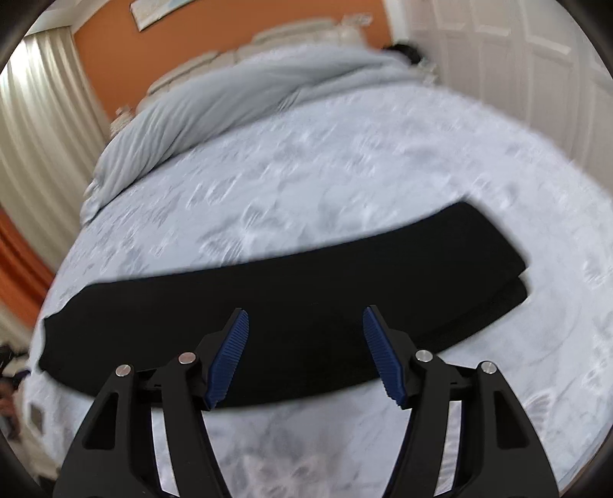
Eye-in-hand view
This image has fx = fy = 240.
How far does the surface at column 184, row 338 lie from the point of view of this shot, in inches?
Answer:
Around 9 in.
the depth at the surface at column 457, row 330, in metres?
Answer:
Around 0.16 m.
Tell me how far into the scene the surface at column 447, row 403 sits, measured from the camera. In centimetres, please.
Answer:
Around 5 cm.
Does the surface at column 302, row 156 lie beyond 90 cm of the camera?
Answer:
No.
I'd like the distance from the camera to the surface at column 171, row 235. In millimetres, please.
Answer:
Around 399 mm.
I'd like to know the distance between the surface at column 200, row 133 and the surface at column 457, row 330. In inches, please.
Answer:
Around 37 in.
